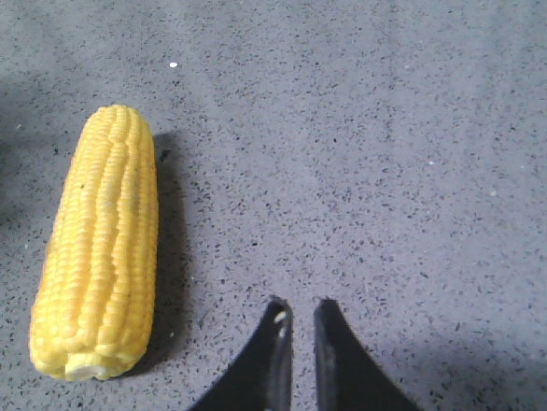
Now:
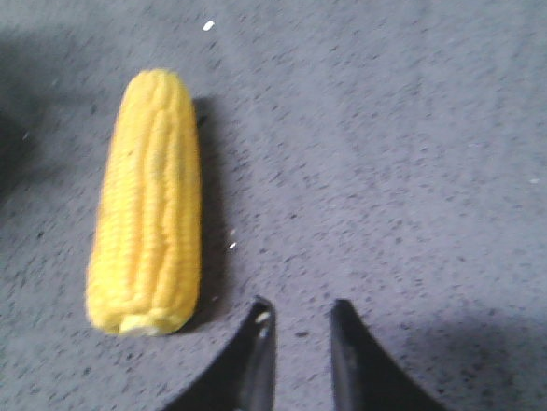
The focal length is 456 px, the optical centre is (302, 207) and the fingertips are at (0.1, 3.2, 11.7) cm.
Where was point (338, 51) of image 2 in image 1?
[300, 82]
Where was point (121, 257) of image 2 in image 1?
[65, 291]
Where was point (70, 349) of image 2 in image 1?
[17, 401]
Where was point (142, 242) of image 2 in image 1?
[89, 274]
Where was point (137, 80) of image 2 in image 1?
[95, 116]
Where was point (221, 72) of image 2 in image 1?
[185, 107]
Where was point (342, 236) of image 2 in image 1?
[303, 261]
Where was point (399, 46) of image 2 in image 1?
[359, 73]
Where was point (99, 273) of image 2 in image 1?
[42, 310]
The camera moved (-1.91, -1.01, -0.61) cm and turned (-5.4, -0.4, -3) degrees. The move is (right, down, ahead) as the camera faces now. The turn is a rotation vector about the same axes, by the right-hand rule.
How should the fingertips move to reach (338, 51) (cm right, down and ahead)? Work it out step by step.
Same point in image 1: (300, 82)
Lens distortion: small
With the camera's turn undone = (300, 82) rotated by (5.4, 0.4, 3) degrees = (311, 35)
Parallax in x = 311 - 338 = -27 px
Pixels from centre = 311 - 302 = 9 px
Depth = (focal length × move right - pixels from centre × move ahead) / parallax = (456 × (-1.91) - 9 × (-0.61)) / (-27) = (-870.96 - (-5.49)) / (-27) = -865.47 / (-27) = 32.1 cm
Right of the camera = (x - centre x) × depth / focal length = (338 - 302) × 32.1 / 456 = 2.5 cm
Down from the camera = (y - centre y) × depth / focal length = (51 - 207) × 32.1 / 456 = -11.0 cm
From the fingertips = (right, down, depth) - fingertips = (2.5, -11.0, 32.1) - (0.1, 3.2, 11.7) = (2.4, -14.2, 20.4) cm
Between the fingers? no
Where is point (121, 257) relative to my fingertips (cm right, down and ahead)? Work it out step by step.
Same point in image 1: (65, 291)
Lens distortion: small
With the camera's turn undone = (65, 291) rotated by (5.4, 0.4, 3) degrees = (69, 235)
Parallax in x = 69 - 121 = -52 px
Pixels from centre = 69 - 302 = -233 px
Depth = (focal length × move right - pixels from centre × move ahead) / parallax = (456 × (-1.91) - (-233) × (-0.61)) / (-52) = (-870.96 - 142.13) / (-52) = -1013.09 / (-52) = 19.5 cm
Right of the camera = (x - centre x) × depth / focal length = (121 - 302) × 19.5 / 456 = -7.7 cm
Down from the camera = (y - centre y) × depth / focal length = (257 - 207) × 19.5 / 456 = 2.1 cm
From the fingertips = (right, down, depth) - fingertips = (-7.7, 2.1, 19.5) - (0.1, 3.2, 11.7) = (-7.8, -1.1, 7.8) cm
Between the fingers? no
